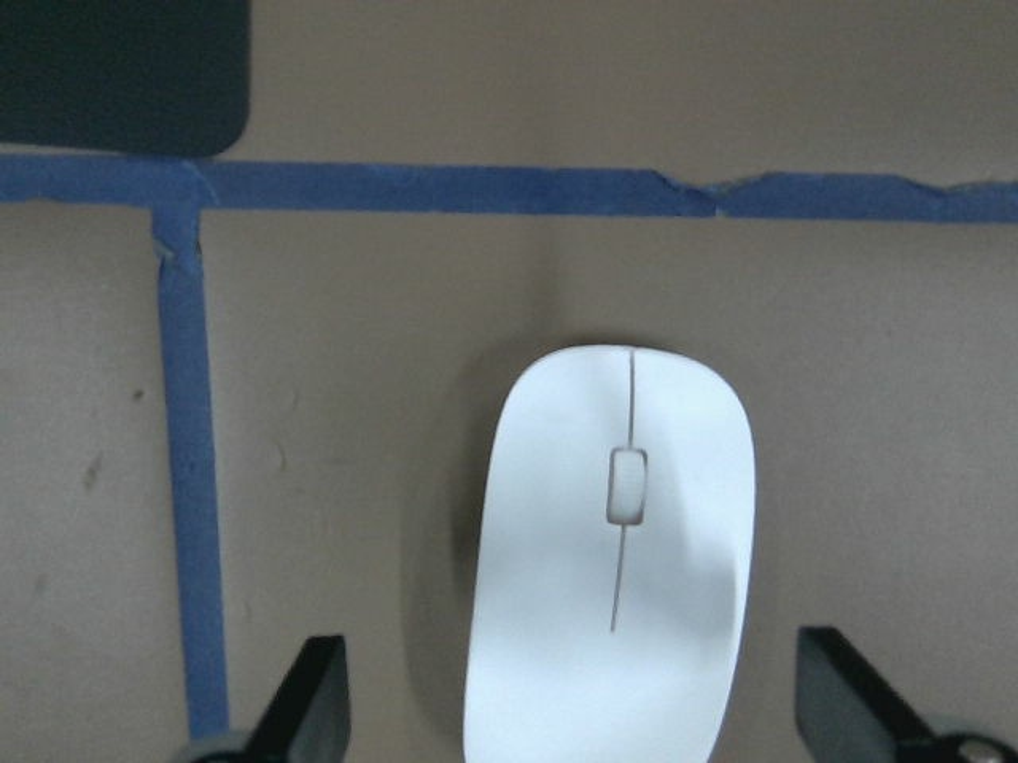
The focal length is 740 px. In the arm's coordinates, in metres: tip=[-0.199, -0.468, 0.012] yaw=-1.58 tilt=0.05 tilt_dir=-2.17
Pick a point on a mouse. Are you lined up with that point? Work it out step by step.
Mouse: pixel (611, 555)
Spot straight below the gripper: (566, 647)
Error right in the picture ≈ 0.010 m
Error up in the picture ≈ 0.021 m
Picture right, in the arm's axes = (cos(yaw), sin(yaw)) = (cos(-1.58), sin(-1.58)) = (-0.009, -1.000)
Picture up, in the arm's axes = (-sin(yaw), cos(yaw)) = (1.000, -0.009)
Move = error right · picture right + error up · picture up = 0.010 · (-0.009, -1.000) + 0.021 · (1.000, -0.009) = (0.021, -0.010) m
Target = tip + move = (-0.199, -0.468) + (0.021, -0.010) = (-0.178, -0.478) m
Length of the move = √(0.021² + (-0.010)²) = 0.023 m
Lined up (within 0.02 m)? 0.023 ≥ 0.02, so no
